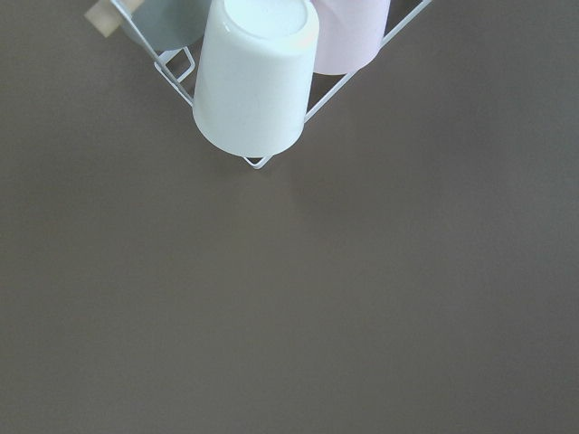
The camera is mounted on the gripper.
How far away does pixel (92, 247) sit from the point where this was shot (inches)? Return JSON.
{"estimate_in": 14.3}
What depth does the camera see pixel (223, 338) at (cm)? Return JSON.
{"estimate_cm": 35.0}
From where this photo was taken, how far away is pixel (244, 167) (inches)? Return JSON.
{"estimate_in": 14.1}
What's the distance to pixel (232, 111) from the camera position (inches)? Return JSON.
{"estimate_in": 8.8}
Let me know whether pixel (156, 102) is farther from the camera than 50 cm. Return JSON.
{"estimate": false}
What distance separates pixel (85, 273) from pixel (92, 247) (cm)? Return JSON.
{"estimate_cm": 2.3}
